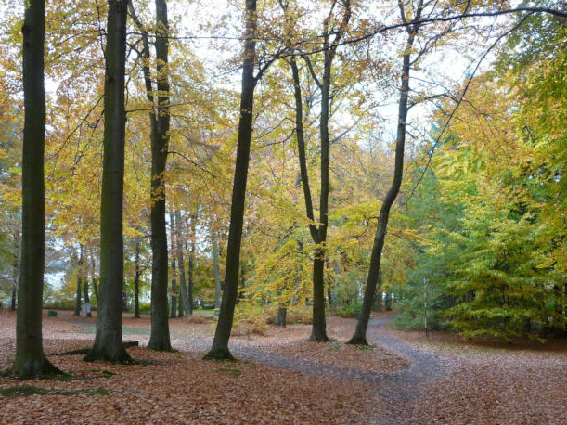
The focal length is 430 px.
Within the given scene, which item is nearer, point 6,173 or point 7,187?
point 7,187

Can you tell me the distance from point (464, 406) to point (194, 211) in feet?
26.7

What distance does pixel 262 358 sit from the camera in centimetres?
1179

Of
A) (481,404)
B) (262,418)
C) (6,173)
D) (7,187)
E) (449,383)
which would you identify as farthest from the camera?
(6,173)

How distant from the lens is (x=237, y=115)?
415 inches

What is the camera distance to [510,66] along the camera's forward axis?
319 inches

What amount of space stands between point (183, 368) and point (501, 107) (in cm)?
1018

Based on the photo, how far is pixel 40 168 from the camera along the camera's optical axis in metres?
6.41

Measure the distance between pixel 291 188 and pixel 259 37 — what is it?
1034 cm

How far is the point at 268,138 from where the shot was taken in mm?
14526

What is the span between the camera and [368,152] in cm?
2293

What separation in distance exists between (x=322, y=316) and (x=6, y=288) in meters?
16.9

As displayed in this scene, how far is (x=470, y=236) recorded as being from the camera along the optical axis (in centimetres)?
1677

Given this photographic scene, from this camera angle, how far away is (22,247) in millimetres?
6352

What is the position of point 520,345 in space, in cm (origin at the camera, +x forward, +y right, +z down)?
(1676, 930, 524)

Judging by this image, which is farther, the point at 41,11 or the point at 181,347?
the point at 181,347

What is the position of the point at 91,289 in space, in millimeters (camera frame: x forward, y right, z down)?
(36508, -16560, 6617)

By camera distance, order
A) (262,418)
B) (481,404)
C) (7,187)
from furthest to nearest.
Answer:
(7,187)
(481,404)
(262,418)

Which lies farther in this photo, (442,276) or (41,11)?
(442,276)

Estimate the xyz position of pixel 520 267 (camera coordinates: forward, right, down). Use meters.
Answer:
(15.01, 8.27, 1.94)

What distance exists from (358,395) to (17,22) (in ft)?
31.3

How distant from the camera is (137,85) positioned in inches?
444

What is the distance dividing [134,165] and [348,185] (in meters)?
10.9
